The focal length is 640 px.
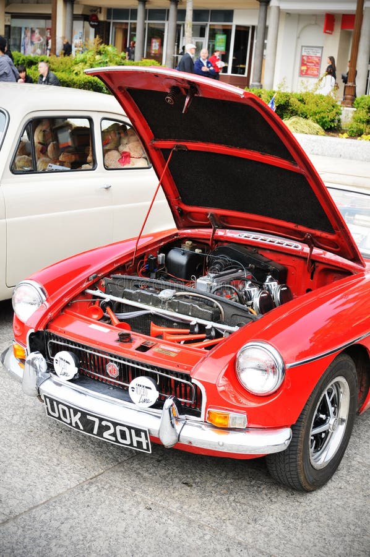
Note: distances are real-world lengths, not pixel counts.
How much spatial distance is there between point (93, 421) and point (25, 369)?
51 cm

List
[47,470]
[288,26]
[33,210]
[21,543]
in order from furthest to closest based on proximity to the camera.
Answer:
[288,26]
[33,210]
[47,470]
[21,543]

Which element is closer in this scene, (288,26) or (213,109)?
(213,109)

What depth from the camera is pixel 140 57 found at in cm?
2581

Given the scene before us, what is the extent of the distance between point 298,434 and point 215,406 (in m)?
0.43

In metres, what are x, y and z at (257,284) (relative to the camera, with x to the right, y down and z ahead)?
(0.46, 0.04, 4.04)

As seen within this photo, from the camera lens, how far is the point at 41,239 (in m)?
5.33

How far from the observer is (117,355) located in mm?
3188

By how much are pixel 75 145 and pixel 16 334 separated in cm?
258

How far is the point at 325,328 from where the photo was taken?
313cm

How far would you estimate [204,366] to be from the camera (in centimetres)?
298

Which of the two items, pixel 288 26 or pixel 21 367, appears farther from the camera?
pixel 288 26

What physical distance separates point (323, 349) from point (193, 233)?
1.85 meters

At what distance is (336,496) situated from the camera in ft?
10.6

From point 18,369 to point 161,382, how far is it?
2.95ft

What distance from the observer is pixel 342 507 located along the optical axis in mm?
3139

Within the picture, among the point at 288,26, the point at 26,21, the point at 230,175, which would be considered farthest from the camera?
the point at 26,21

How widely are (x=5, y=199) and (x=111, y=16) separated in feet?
83.3

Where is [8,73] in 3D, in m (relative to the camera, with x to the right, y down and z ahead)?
(-2.53, -2.93, 9.16)

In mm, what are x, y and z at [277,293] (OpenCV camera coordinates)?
(565, 89, 3902)

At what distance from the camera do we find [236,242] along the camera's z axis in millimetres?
4500

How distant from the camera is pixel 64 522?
288 cm
